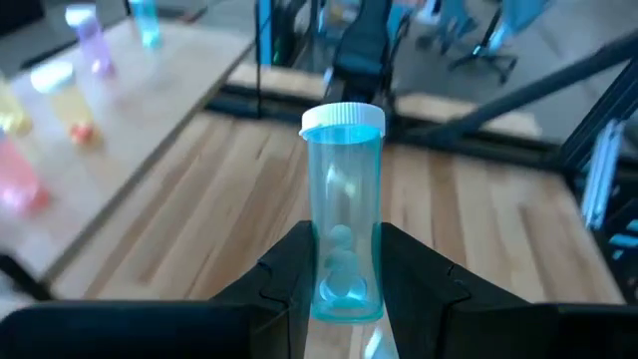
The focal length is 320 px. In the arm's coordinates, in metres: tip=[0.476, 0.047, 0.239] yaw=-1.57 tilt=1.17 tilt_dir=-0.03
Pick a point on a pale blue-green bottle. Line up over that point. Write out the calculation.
Pale blue-green bottle: pixel (342, 133)
Spot straight below the gripper: (350, 238)
Error right in the picture ≈ -0.006 m
Error up in the picture ≈ 0.015 m
Picture right, in the arm's axes = (cos(yaw), sin(yaw)) = (cos(-1.57), sin(-1.57)) = (0.001, -1.000)
Picture up, in the arm's axes = (-sin(yaw), cos(yaw)) = (1.000, 0.001)
Move = error right · picture right + error up · picture up = -0.006 · (0.001, -1.000) + 0.015 · (1.000, 0.001) = (0.015, 0.006) m
New position = tip + move = (0.476, 0.047) + (0.015, 0.006) = (0.491, 0.053) m
Distance to move = √(0.015² + 0.006²) = 0.016 m
Lined up before the move (within 0.02 m)? 0.016 < 0.02, so yes
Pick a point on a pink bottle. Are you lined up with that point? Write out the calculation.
Pink bottle: pixel (23, 192)
Spot straight below the gripper: (350, 238)
Error right in the picture ≈ -0.209 m
Error up in the picture ≈ 0.087 m
Picture right, in the arm's axes = (cos(yaw), sin(yaw)) = (cos(-1.57), sin(-1.57)) = (0.001, -1.000)
Picture up, in the arm's axes = (-sin(yaw), cos(yaw)) = (1.000, 0.001)
Move = error right · picture right + error up · picture up = -0.209 · (0.001, -1.000) + 0.087 · (1.000, 0.001) = (0.087, 0.209) m
New position = tip + move = (0.476, 0.047) + (0.087, 0.209) = (0.563, 0.256) m
Distance to move = √(0.087² + 0.209²) = 0.226 m
Lined up (within 0.02 m)? 0.226 ≥ 0.02, so no
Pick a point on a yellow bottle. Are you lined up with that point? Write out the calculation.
Yellow bottle: pixel (16, 121)
Spot straight below the gripper: (350, 238)
Error right in the picture ≈ -0.272 m
Error up in the picture ≈ 0.173 m
Picture right, in the arm's axes = (cos(yaw), sin(yaw)) = (cos(-1.57), sin(-1.57)) = (0.001, -1.000)
Picture up, in the arm's axes = (-sin(yaw), cos(yaw)) = (1.000, 0.001)
Move = error right · picture right + error up · picture up = -0.272 · (0.001, -1.000) + 0.173 · (1.000, 0.001) = (0.173, 0.272) m
New position = tip + move = (0.476, 0.047) + (0.173, 0.272) = (0.649, 0.319) m
Distance to move = √(0.173² + 0.272²) = 0.322 m
Lined up (within 0.02 m)? 0.322 ≥ 0.02, so no
